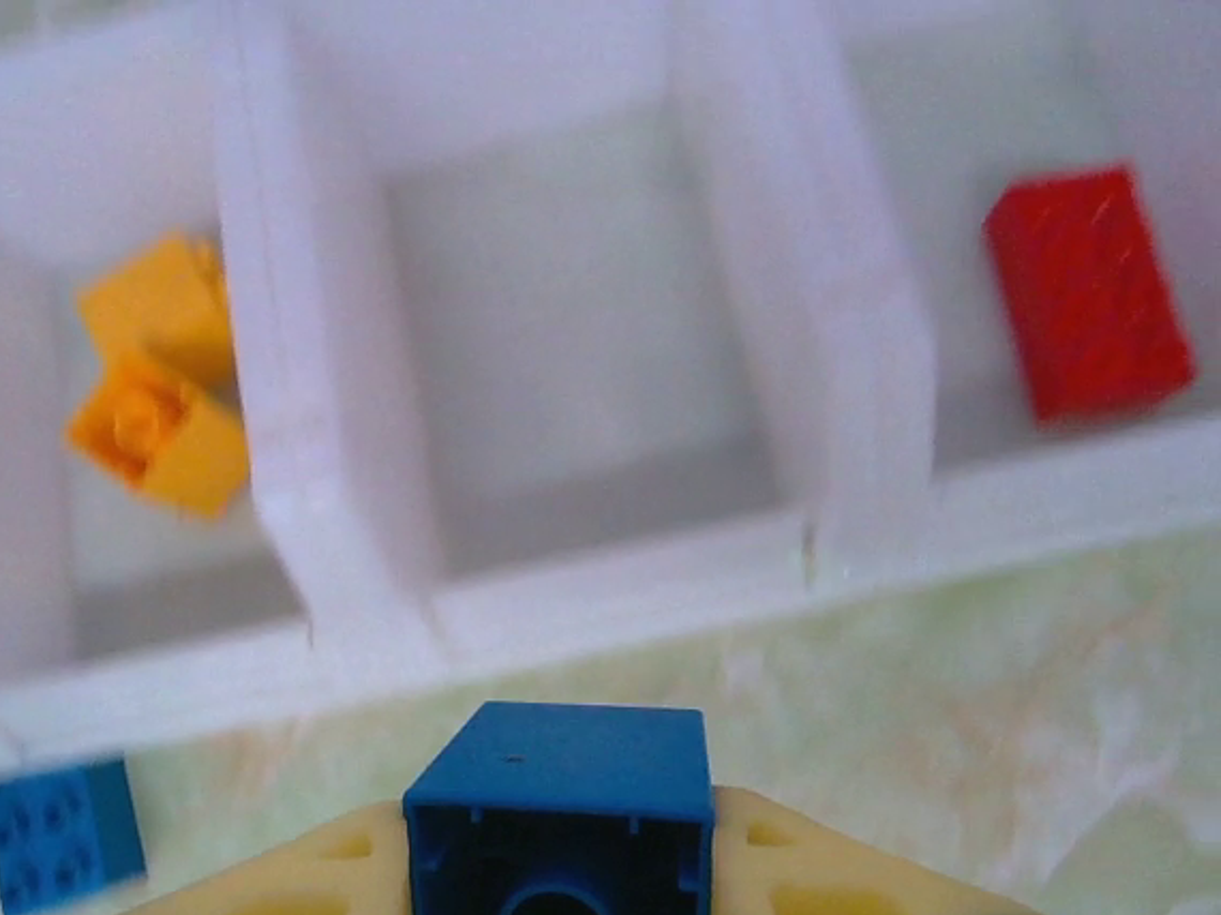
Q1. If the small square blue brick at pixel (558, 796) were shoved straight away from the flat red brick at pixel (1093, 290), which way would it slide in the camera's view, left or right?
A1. left

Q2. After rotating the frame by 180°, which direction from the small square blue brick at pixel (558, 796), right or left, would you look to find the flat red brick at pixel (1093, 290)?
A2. left

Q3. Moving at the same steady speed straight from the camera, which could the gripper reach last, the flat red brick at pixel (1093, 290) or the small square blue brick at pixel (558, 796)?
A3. the flat red brick

